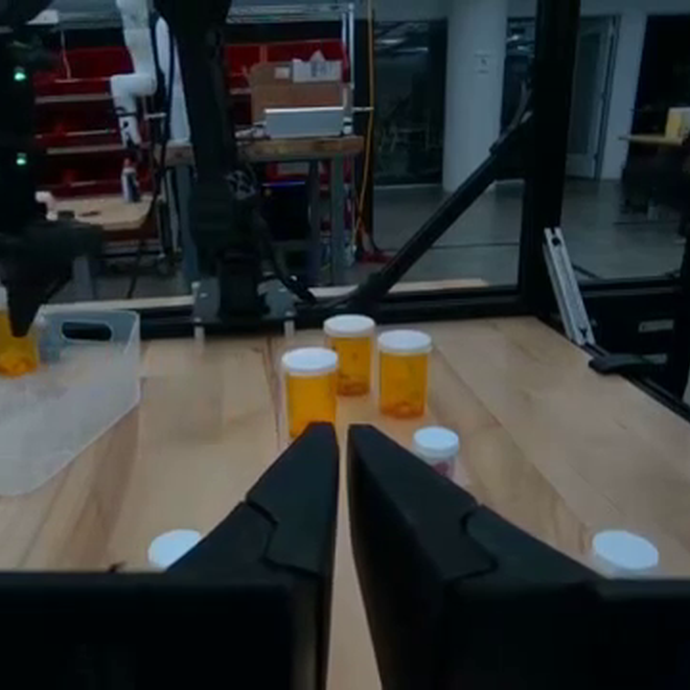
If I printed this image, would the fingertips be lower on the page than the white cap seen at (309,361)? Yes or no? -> Yes.
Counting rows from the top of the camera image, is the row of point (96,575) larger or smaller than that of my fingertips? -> Larger.
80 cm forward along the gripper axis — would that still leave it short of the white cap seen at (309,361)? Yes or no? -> No.
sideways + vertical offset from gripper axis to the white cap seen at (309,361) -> Right 0.1 cm; down 11.9 cm.
